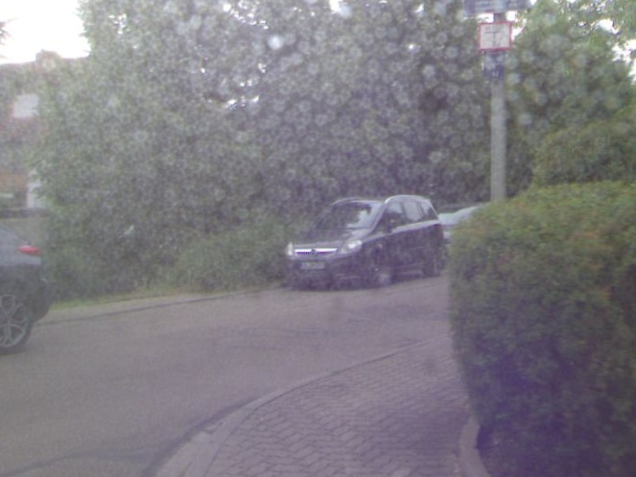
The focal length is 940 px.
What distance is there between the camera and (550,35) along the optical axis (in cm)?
863

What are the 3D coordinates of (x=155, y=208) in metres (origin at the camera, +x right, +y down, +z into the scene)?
(-3.52, -0.63, 20.65)

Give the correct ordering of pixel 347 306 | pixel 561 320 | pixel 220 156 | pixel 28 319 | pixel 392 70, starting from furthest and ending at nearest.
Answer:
pixel 392 70
pixel 220 156
pixel 347 306
pixel 28 319
pixel 561 320

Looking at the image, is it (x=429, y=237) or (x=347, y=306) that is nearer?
(x=347, y=306)

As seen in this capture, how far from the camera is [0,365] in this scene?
8789 mm

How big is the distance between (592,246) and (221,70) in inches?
681

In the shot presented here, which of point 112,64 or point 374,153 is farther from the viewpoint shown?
point 374,153

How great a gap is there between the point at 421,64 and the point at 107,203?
1129cm

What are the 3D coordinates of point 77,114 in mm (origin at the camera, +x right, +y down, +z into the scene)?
(-5824, -2899, 22971)

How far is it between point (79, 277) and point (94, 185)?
5812 mm

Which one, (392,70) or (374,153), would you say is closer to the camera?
(374,153)

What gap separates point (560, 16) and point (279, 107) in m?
12.6

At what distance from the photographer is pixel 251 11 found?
22.3 m

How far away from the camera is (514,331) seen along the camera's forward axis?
173 inches

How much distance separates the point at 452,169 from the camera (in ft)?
92.2

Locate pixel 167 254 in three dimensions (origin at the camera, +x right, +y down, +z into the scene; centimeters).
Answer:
(-333, 33, 2117)

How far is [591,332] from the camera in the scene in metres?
4.11

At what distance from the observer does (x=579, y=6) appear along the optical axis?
27.8ft

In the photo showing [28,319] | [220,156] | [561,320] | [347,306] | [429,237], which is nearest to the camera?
[561,320]

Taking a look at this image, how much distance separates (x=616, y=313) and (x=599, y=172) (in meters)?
3.22

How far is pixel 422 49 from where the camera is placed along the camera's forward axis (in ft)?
92.9

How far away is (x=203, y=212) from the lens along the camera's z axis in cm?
2095

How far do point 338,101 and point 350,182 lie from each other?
124 inches
